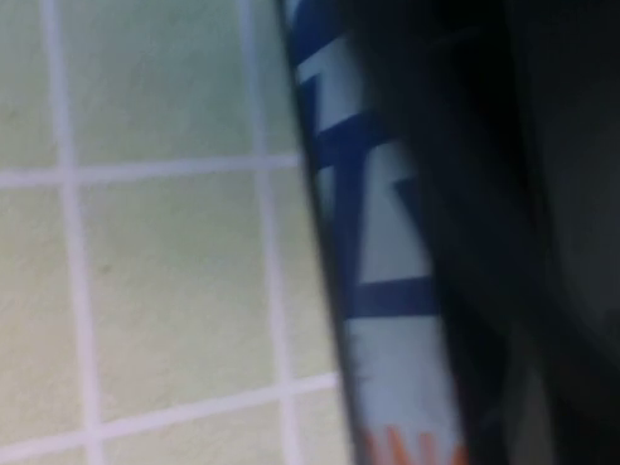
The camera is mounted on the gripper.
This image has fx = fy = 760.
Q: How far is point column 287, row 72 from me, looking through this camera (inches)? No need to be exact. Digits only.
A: 7
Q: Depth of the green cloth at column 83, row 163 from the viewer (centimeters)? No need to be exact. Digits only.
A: 15
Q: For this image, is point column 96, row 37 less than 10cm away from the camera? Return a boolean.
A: False
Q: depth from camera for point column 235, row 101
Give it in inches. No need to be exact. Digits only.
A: 6
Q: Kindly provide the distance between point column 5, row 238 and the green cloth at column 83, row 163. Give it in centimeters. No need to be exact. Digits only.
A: 2
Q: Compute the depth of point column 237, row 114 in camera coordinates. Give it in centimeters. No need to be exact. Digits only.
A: 16
